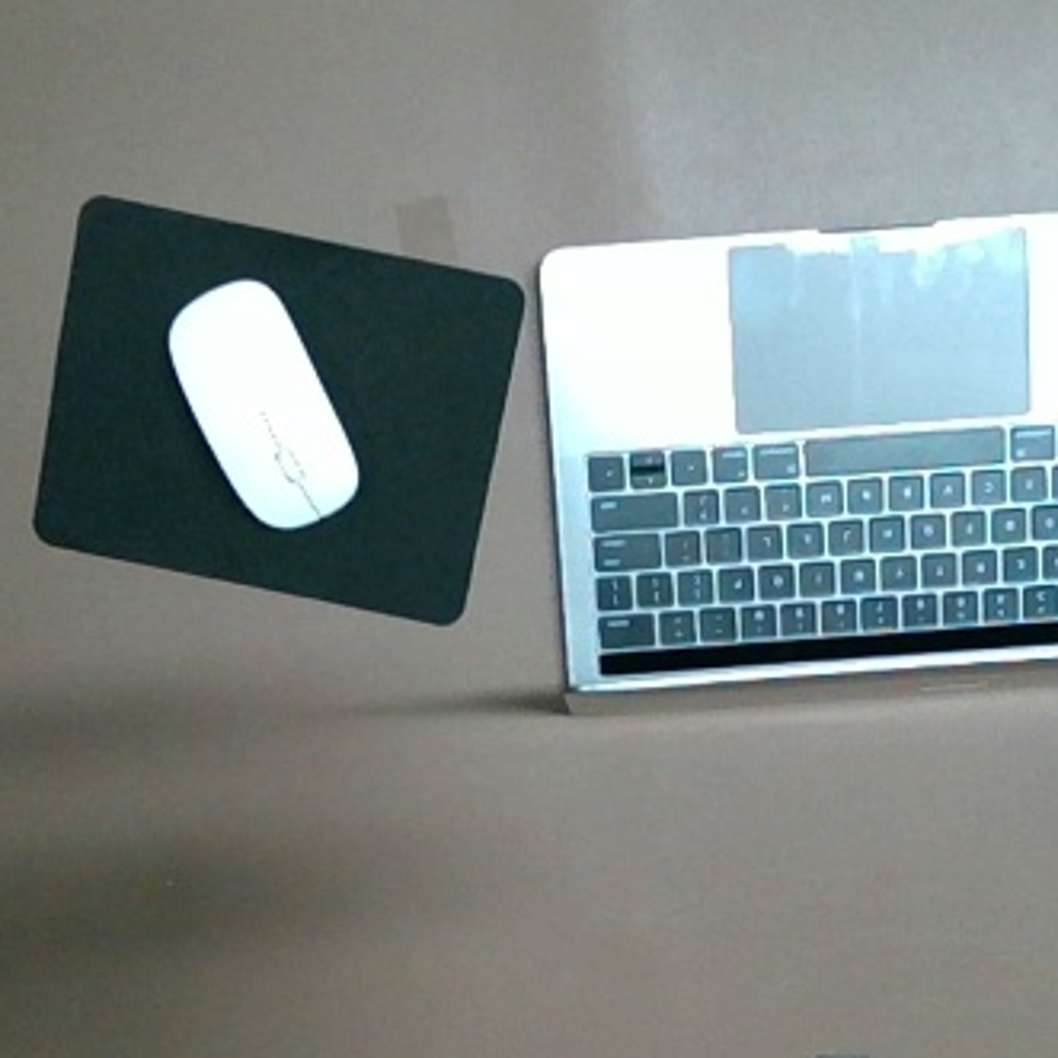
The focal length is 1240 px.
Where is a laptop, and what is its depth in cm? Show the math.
Position in the image: (883, 452)
Edges: (1012, 215), (1045, 671)
Span in the image = sqrt((1045 - 1012)^2 + (671 - 215)^2) = 457 px
Actual span: about 20.8 cm
Distance = focal length * actual span / span in the image = 1240 * 20.8 / 457 = 56.4 cm
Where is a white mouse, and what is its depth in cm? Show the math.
Position in the image: (250, 385)
Edges: (205, 292), (318, 518)
Span in the image = sqrt((318 - 205)^2 + (518 - 292)^2) = 253 px
Actual span: about 11.2 cm
Distance = focal length * actual span / span in the image = 1240 * 11.2 / 253 = 54.9 cm
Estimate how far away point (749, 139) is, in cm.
55.3
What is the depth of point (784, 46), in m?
0.547
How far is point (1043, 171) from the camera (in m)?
0.553
